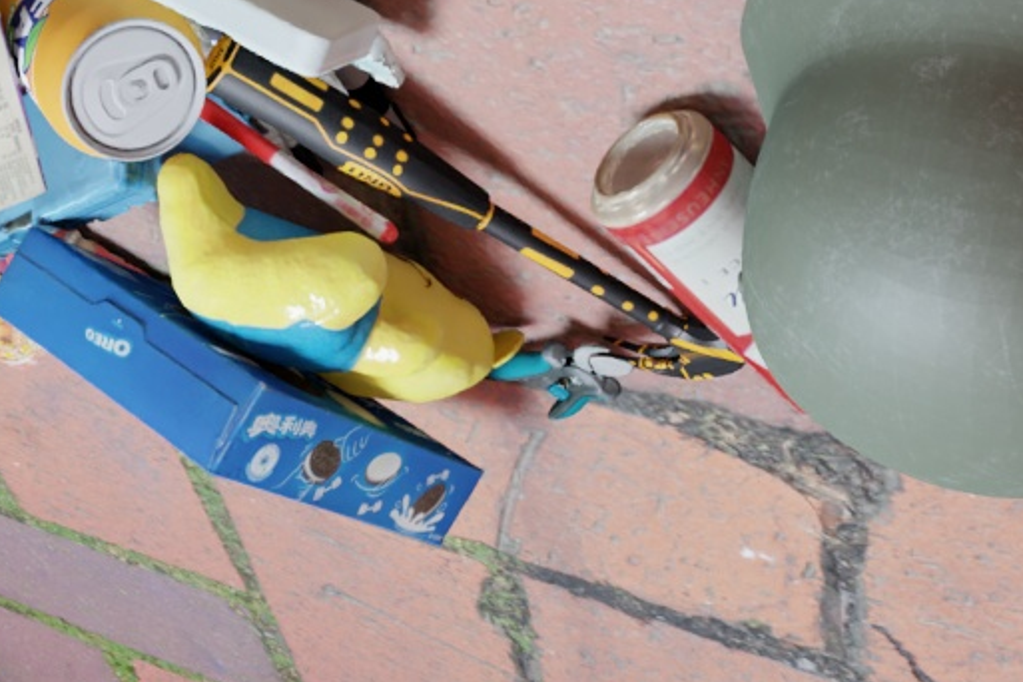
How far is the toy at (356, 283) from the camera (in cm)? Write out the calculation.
Edges: (155, 181), (519, 350)
Actual size ≈ 21.5 cm
Size in the image = √((519 - 155)² + (350 - 181)²) = 401 px
Focal length ≈ 1830 px
Distance = focal length · actual size / size in the image = 1830 · 21.5 / 401 = 98.1 cm
